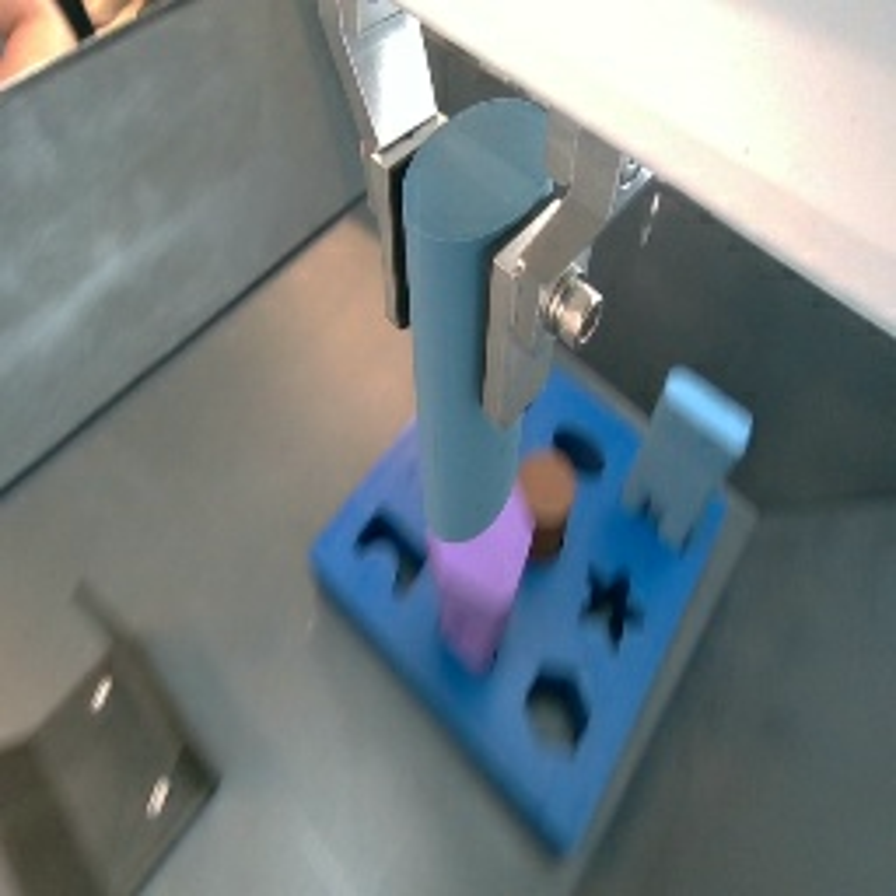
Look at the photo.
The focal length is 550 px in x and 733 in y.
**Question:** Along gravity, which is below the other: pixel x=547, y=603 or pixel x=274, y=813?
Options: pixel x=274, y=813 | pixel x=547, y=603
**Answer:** pixel x=274, y=813

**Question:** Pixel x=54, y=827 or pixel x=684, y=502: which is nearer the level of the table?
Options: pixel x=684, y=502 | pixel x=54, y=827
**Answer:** pixel x=54, y=827

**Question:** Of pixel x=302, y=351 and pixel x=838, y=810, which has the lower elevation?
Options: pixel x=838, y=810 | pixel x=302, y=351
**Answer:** pixel x=302, y=351

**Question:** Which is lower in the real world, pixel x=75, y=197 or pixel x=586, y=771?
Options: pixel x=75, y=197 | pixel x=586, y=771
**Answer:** pixel x=586, y=771

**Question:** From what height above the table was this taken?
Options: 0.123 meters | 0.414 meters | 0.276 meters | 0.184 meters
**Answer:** 0.414 meters

